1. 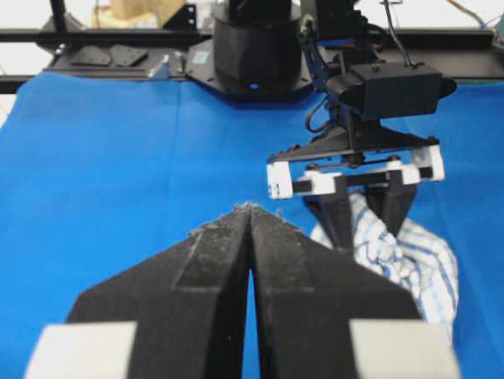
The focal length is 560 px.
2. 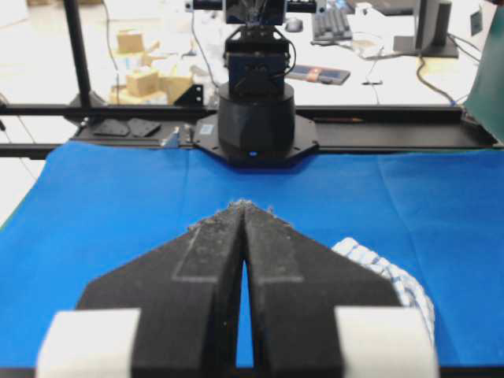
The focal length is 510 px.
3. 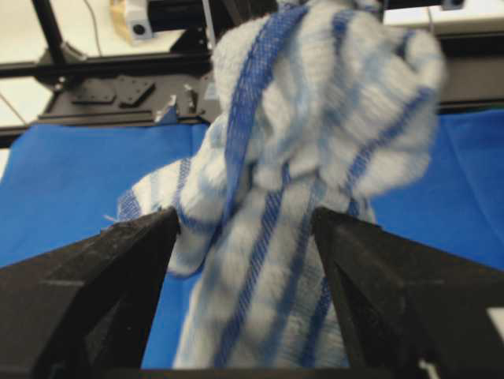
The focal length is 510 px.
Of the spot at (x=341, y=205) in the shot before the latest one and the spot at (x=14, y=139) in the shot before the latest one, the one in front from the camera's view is the spot at (x=341, y=205) in the shot before the latest one.
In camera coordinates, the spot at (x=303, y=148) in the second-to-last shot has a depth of seventy-seven centimetres.
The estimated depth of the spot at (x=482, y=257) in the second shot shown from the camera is fifty-nine centimetres.
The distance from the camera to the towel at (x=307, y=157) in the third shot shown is fourteen centimetres.
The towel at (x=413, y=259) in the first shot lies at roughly forty-four centimetres from the camera.
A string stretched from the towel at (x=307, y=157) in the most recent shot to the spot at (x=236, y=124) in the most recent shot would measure two centimetres.
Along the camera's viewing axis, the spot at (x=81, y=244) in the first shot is fifty-two centimetres out.
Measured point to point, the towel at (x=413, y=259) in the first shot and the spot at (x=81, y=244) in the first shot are thirty centimetres apart.
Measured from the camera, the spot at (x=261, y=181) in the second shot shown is seventy-three centimetres away.
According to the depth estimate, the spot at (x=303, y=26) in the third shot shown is thirteen centimetres from the camera.
